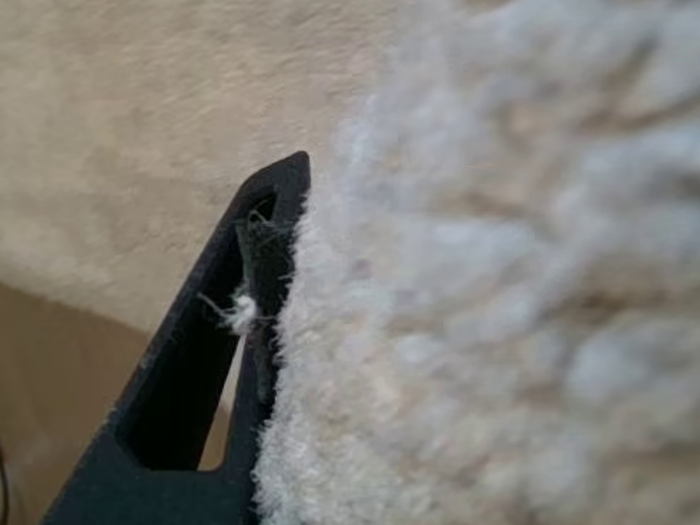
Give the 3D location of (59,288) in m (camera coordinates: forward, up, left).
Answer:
(0.678, -0.019, 0.209)

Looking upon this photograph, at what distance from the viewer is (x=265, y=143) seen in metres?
0.451

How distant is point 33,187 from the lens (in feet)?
2.054

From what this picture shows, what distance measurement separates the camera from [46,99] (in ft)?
1.840

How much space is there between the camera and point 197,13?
1.434 feet

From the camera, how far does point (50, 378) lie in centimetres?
78.1

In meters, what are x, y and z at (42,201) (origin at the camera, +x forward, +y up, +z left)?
(0.629, 0.041, 0.206)

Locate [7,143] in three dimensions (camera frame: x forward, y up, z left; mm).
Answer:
(620, 79, 226)

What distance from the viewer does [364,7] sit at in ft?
1.218

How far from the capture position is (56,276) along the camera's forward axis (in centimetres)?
67.0

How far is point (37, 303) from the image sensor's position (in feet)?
2.369

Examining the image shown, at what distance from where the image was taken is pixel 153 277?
586 millimetres
